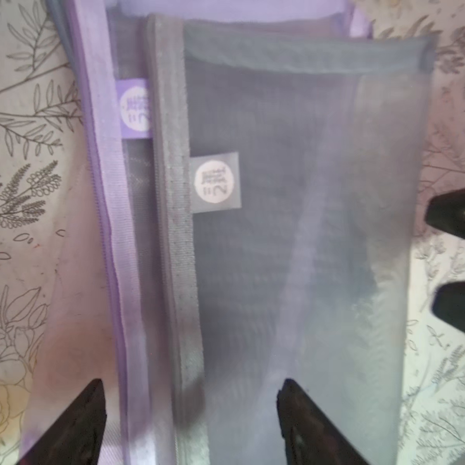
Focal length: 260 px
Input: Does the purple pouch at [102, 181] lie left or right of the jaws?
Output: left
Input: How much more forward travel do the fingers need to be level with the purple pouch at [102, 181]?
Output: 37 mm
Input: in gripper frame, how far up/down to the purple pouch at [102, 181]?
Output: up: 62 mm
